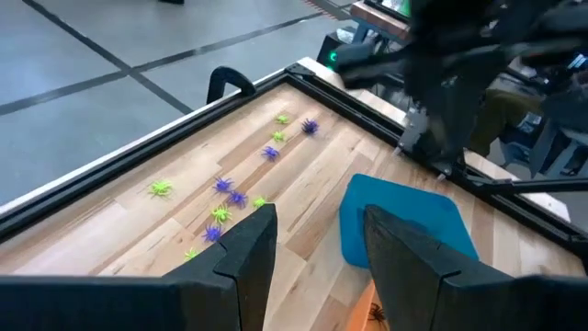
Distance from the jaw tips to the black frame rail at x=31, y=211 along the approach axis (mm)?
Close to 193 mm.

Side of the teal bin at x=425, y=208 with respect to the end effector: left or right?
Right for the teal bin at x=425, y=208.

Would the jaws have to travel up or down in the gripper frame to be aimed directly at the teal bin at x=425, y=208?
Go down.

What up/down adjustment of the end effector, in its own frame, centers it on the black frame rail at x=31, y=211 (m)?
It's 0.102 m down in the gripper's frame.

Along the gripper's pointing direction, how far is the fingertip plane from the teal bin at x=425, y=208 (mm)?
Approximately 347 mm.

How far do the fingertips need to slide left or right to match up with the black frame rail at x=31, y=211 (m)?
Roughly 0.305 m to the left.

